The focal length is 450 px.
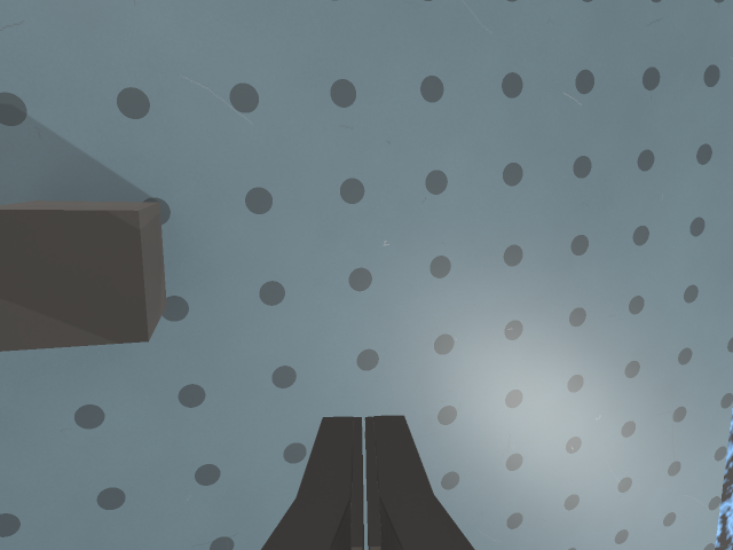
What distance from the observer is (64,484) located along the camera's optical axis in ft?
0.455

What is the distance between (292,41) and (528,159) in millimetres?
89

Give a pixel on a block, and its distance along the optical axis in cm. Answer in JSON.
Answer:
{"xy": [79, 273], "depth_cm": 10.0}

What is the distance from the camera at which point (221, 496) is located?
0.506 feet

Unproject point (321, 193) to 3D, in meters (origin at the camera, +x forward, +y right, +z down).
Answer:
(0.142, -0.014, -0.026)

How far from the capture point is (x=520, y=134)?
157 millimetres

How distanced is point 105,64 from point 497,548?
0.752 feet

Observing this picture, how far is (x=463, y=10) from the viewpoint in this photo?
14.2 centimetres

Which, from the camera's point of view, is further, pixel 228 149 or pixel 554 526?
pixel 554 526

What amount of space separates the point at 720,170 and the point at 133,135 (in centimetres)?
22.0

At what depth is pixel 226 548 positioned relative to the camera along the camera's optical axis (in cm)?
15.9

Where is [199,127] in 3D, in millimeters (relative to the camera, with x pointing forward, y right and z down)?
(128, -48, -42)

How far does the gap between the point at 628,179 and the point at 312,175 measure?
0.123 meters

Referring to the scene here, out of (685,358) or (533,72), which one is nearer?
(533,72)

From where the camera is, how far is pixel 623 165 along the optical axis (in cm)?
17.2

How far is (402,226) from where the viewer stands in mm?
152

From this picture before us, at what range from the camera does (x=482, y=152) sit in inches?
6.08

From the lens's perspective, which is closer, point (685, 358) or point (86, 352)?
point (86, 352)
